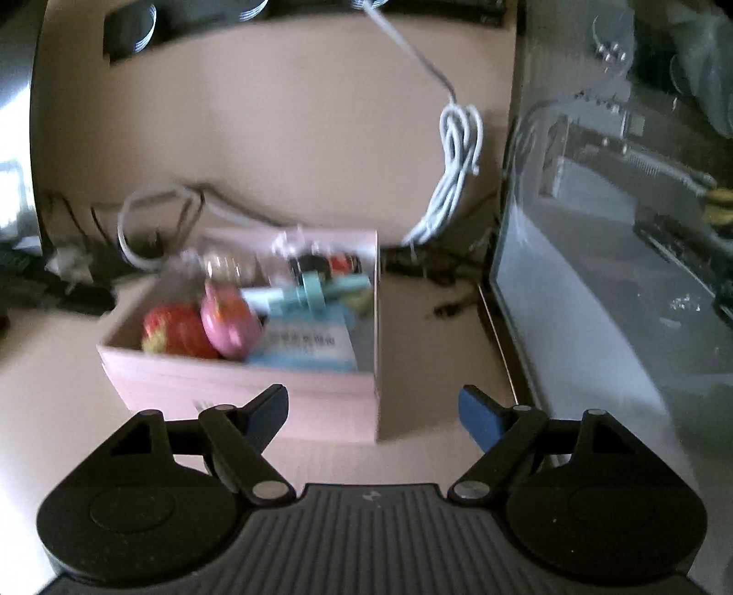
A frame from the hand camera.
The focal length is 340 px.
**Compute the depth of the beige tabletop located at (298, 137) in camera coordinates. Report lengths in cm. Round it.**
35

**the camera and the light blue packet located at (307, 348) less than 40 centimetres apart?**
yep

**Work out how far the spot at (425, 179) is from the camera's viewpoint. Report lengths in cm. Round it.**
37

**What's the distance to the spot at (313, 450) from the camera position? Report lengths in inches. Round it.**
9

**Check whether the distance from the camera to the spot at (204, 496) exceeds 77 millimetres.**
nope

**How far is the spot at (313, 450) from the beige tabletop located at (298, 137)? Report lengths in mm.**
321

